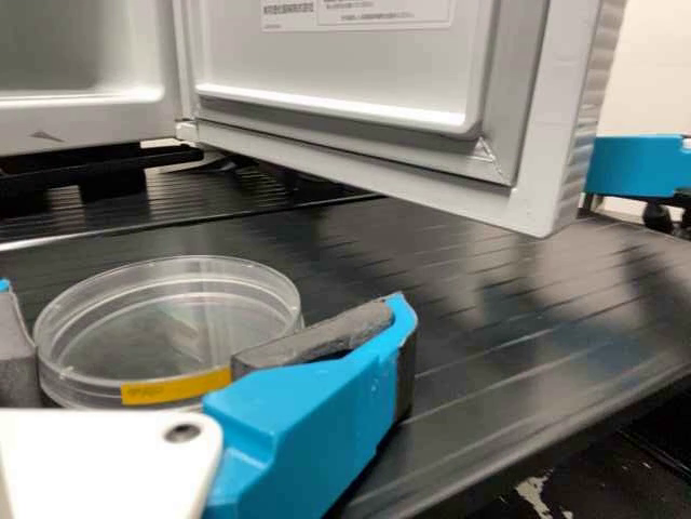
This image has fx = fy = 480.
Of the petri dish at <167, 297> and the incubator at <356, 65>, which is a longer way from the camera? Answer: the incubator
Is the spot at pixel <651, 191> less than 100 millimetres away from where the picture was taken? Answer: no
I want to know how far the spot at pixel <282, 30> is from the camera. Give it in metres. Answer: roughly 0.325 metres
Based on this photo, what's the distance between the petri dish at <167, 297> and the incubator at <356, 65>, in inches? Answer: roughly 6.6 inches
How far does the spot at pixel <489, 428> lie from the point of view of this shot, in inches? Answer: roughly 6.7 inches
